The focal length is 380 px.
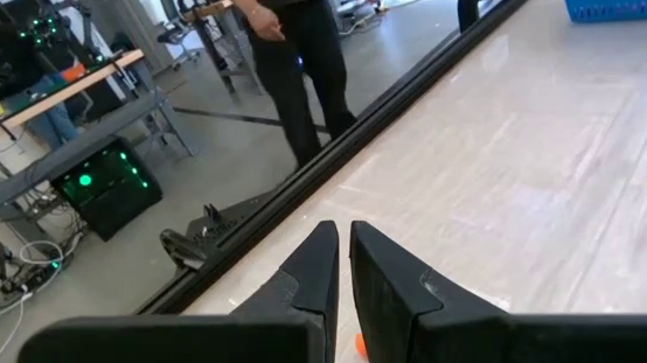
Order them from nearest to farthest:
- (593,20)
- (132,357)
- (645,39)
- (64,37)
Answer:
(132,357) → (645,39) → (593,20) → (64,37)

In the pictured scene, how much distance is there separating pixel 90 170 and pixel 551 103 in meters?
2.489

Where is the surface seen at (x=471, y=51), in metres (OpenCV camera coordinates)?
(0.217, -0.191, 0.561)

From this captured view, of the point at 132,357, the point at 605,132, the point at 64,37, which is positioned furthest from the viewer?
the point at 64,37

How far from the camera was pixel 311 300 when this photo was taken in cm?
6.3

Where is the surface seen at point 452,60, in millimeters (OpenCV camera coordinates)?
(183, -173, 541)

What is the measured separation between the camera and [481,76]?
1.589ft

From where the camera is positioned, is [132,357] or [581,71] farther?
[581,71]

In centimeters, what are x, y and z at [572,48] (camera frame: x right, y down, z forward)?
(28.9, -15.5, 44.5)

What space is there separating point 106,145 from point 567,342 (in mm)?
2625

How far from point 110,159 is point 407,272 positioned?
2.605 m

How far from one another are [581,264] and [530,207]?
0.195ft

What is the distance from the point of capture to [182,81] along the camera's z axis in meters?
4.286

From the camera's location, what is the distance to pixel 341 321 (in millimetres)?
274

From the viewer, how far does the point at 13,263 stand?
2.530 metres

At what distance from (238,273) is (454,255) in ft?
0.648

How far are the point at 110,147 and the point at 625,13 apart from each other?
249.0 centimetres

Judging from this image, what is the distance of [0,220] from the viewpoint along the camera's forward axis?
8.346 ft

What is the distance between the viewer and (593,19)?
0.489 metres

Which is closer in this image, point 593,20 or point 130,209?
point 593,20

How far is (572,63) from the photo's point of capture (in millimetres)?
420

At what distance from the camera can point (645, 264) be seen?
0.724ft

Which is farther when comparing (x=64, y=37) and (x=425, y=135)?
(x=64, y=37)
